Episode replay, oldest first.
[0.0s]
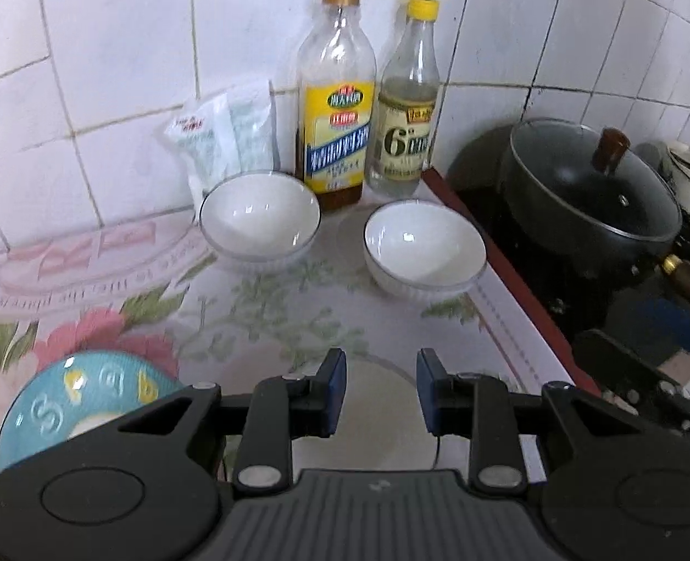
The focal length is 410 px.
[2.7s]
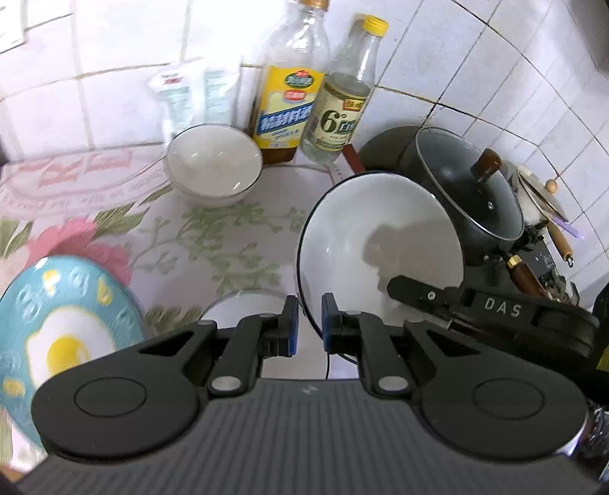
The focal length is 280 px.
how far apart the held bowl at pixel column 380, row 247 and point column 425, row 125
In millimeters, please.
Around 448 mm, point to point.

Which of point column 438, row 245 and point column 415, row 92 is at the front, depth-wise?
It's point column 438, row 245.

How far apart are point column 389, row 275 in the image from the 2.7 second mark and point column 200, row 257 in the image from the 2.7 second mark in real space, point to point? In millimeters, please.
They're about 212 mm apart.

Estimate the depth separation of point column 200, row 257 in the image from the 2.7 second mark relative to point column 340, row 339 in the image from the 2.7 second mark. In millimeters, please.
Estimated 210 mm.

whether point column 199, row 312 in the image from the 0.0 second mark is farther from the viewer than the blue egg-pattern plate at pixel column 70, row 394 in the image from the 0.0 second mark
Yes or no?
yes

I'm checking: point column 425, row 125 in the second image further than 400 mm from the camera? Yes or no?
yes

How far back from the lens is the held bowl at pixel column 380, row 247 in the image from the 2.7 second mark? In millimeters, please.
Depth: 201 mm.

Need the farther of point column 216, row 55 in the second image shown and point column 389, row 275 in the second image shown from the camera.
Point column 216, row 55 in the second image shown is the more distant one.

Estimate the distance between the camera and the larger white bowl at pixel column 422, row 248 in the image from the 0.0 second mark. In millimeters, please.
Approximately 422 mm.

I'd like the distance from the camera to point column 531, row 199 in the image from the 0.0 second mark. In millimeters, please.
Point column 531, row 199 in the image from the 0.0 second mark sits about 409 mm away.

